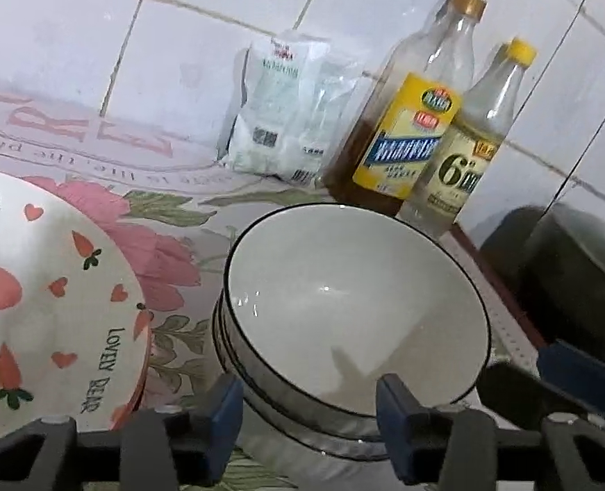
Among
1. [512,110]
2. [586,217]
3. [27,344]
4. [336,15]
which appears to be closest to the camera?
[27,344]

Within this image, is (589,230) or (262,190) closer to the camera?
(262,190)

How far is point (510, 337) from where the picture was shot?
0.474 meters

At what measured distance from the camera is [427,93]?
1.577 ft

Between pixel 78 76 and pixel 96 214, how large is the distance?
0.187m

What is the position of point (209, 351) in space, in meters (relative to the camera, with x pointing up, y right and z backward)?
(-0.059, -0.052, -0.282)

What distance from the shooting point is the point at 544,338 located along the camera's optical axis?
1.732 feet

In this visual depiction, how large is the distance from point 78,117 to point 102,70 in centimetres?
5.0

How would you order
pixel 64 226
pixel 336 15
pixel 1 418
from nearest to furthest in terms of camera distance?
pixel 1 418 < pixel 64 226 < pixel 336 15

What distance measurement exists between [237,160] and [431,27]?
9.41 inches

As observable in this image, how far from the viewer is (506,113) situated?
532 mm

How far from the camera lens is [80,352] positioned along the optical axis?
0.212 metres

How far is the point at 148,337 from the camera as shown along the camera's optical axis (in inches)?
8.26

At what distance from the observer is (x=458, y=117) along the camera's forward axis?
1.762ft

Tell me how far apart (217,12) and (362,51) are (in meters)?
0.152

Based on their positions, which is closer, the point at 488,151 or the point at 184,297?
the point at 184,297

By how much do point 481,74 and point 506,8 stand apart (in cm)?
8.4

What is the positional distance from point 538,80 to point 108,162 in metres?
0.498

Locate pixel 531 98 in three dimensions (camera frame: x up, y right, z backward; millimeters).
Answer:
(185, 283, -583)

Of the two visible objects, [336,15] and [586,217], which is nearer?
[336,15]

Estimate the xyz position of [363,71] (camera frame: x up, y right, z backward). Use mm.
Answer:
(181, 63, -518)

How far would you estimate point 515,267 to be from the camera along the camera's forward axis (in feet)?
2.078

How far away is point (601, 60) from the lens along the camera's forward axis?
570 mm
